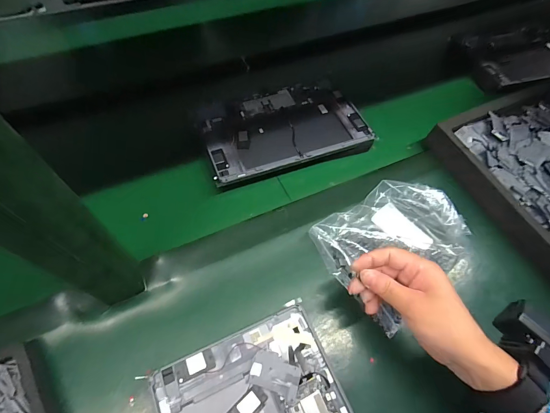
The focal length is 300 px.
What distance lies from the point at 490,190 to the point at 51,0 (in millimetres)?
922

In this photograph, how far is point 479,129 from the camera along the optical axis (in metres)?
0.47

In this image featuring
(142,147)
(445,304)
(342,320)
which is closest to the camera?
(445,304)

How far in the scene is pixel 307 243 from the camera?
15.27 inches

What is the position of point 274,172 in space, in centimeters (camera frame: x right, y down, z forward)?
(0.0, -5.0, 43.2)

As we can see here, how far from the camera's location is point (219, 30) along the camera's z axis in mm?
953

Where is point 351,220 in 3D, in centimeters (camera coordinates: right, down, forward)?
(10.3, 1.9, 40.7)

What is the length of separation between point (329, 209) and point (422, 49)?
70.9cm

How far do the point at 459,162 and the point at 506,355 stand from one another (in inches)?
11.23

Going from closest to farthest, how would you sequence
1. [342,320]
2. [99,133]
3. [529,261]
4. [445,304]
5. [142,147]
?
[445,304] < [342,320] < [529,261] < [99,133] < [142,147]

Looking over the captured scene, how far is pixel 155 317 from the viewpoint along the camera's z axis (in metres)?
0.34

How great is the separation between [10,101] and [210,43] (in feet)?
1.93

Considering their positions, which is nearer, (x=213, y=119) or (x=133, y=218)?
(x=133, y=218)

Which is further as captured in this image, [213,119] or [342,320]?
[213,119]

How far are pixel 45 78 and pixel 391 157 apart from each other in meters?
0.70

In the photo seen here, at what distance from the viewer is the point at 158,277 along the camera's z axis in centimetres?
35.3

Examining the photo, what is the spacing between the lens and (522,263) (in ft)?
1.31

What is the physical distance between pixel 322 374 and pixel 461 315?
14.1cm

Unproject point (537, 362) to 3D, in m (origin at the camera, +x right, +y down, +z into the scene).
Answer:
(0.213, 0.127, 0.244)

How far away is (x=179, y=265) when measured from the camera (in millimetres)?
360

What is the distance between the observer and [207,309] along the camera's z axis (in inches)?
13.63

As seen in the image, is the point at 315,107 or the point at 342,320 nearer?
the point at 342,320

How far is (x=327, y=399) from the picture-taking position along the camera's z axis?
0.29 metres
